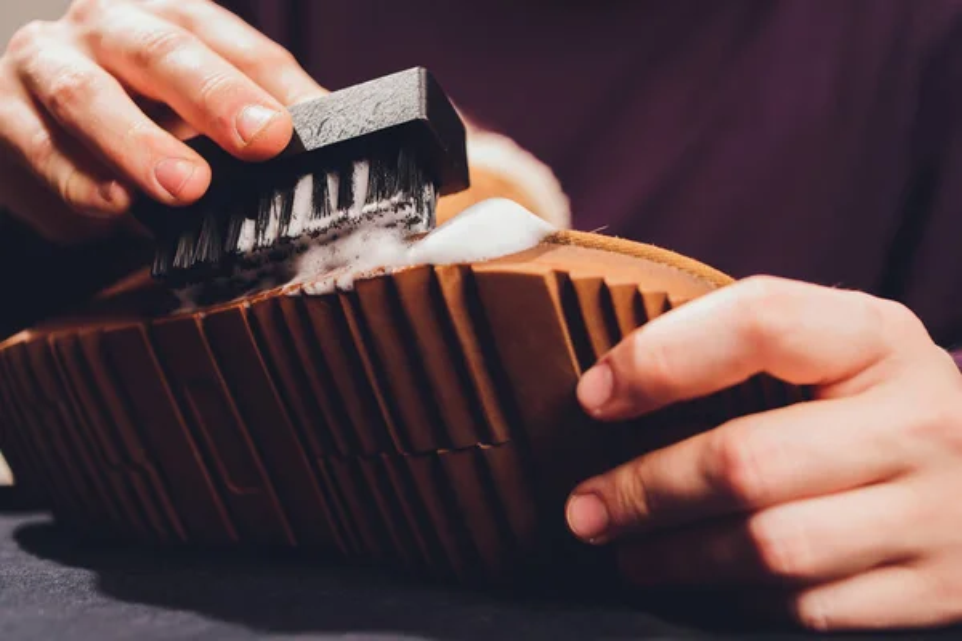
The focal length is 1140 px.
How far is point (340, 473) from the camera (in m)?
0.258
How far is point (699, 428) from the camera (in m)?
0.230
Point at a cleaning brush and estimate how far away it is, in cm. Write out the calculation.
Location: (316, 186)
Endpoints: (153, 266), (457, 116)
Size in pixels = √((457 − 153)² + (266 − 116)²) = 339 px
Real size ≈ 8.4 cm
Depth = focal length × real size / size in pixels = 1140 × 8.4 / 339 = 28.2 cm
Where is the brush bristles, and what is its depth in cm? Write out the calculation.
Location: (295, 217)
Endpoints: (154, 262), (430, 178)
Size in pixels = √((430 − 154)² + (262 − 178)²) = 288 px
Real size ≈ 7.1 cm
Depth = focal length × real size / size in pixels = 1140 × 7.1 / 288 = 28.1 cm
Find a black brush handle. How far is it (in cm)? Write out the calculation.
Location: (345, 138)
Endpoints: (133, 209), (454, 109)
Size in pixels = √((454 − 133)² + (209 − 109)²) = 336 px
Real size ≈ 8.3 cm
Depth = focal length × real size / size in pixels = 1140 × 8.3 / 336 = 28.2 cm
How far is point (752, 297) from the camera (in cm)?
21.9
